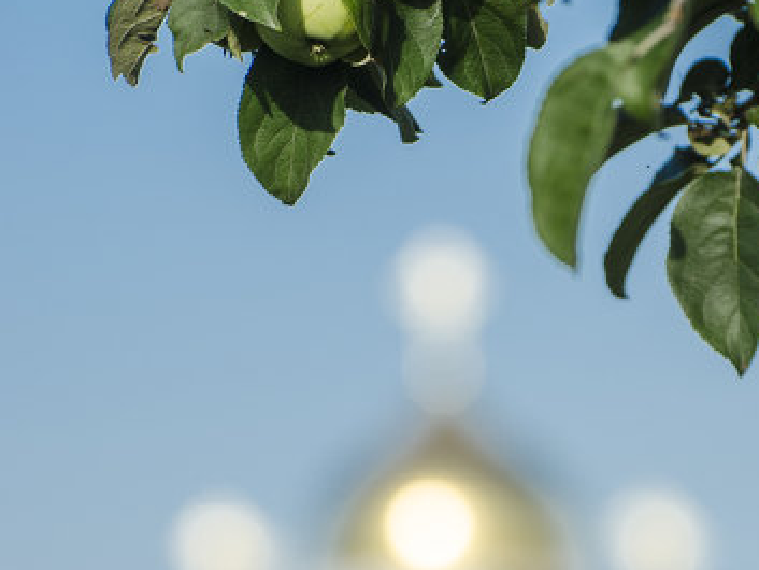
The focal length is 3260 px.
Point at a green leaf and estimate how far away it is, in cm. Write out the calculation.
Pixel: (570, 149)
Edges: (549, 248), (592, 50)
Size in pixels = sqrt((592 - 549)**2 + (248 - 50)**2) = 203 px
Real size ~ 7.5 cm
Depth = focal length * real size / size in pixels = 3260 * 7.5 / 203 = 120.4 cm
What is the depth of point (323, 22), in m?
1.491
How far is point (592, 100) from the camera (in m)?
1.214
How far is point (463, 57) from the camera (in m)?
1.568
